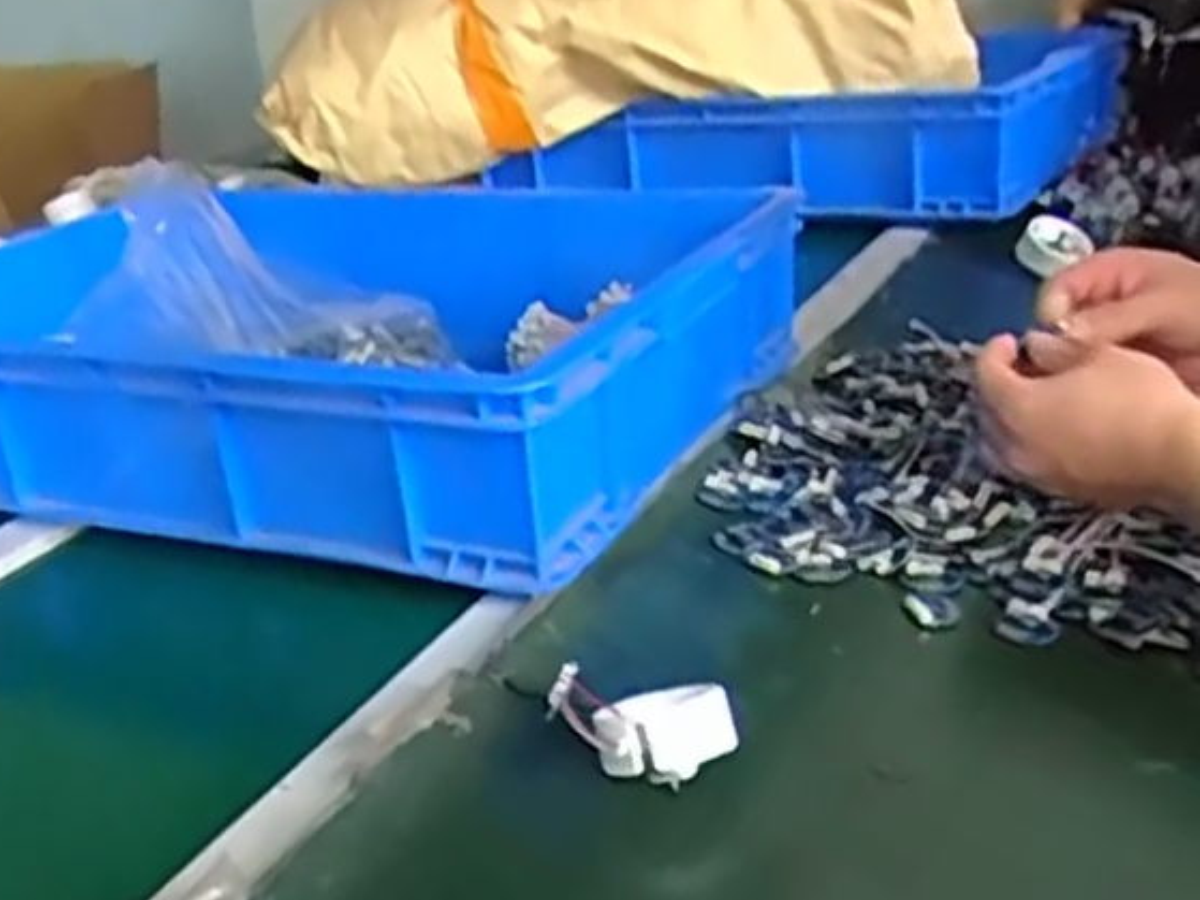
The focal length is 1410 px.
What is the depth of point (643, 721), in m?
0.580
